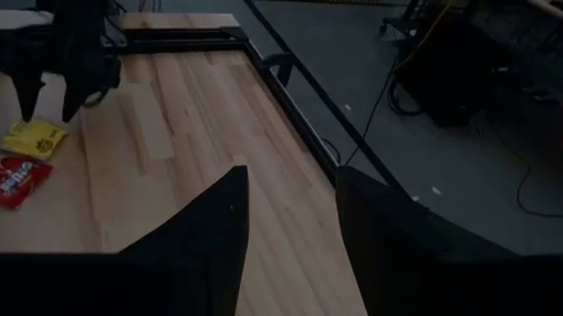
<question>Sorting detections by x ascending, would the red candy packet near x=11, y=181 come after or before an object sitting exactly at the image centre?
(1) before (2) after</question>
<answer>1</answer>
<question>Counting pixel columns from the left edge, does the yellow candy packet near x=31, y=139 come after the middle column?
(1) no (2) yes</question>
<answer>1</answer>
